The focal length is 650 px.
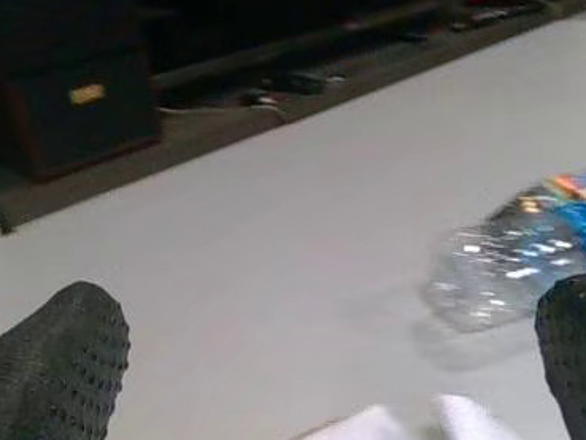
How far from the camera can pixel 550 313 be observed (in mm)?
99

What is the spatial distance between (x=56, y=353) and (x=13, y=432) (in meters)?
0.014

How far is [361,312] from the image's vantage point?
33.9cm

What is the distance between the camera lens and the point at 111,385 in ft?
0.306

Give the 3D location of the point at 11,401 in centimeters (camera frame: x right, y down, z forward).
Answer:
(-2.9, 1.9, 6.5)

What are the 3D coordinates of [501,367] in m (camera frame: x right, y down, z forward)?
(0.092, 0.066, 0.284)

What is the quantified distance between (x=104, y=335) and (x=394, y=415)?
0.198 m

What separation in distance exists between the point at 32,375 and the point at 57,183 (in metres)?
0.960

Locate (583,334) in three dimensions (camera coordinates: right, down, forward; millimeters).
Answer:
(40, 16, 89)

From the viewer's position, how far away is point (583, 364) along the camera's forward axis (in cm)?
8.9

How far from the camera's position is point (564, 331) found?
0.095m

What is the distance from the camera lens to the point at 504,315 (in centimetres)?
31.4

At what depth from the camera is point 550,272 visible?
12.34 inches

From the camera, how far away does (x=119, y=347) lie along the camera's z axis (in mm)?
99

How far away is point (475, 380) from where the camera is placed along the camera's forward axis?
0.278 meters
